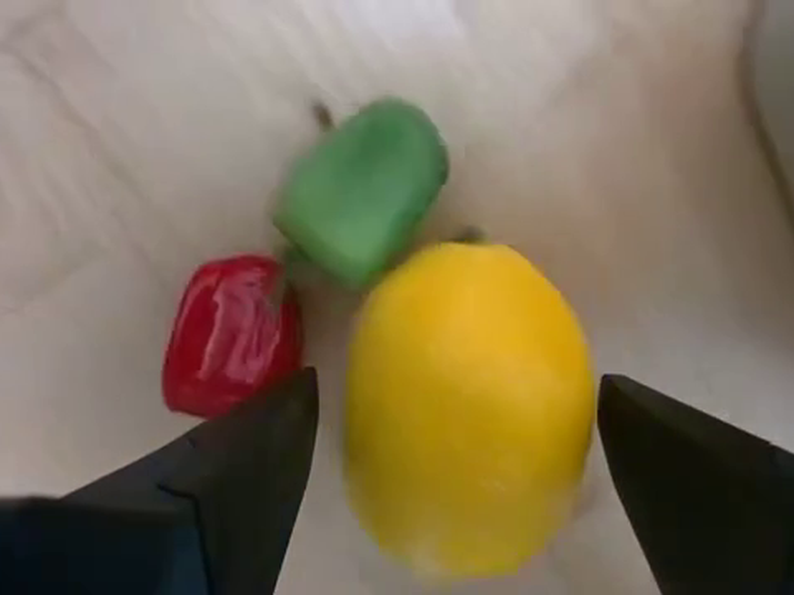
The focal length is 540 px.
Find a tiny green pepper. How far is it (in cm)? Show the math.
Pixel: (364, 190)
Opposite edges: (323, 277), (399, 97)
Size in the image = sqrt((399 - 323)^2 + (277 - 97)^2) = 195 px
Physical size: about 3.7 cm
Distance from the camera = focal length * physical size / size in the image = 540 * 3.7 / 195 = 10.2 cm
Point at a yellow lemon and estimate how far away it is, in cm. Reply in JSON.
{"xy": [465, 405], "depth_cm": 8.6}
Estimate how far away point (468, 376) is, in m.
0.086
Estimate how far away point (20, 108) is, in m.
0.109
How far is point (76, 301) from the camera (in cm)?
12.2
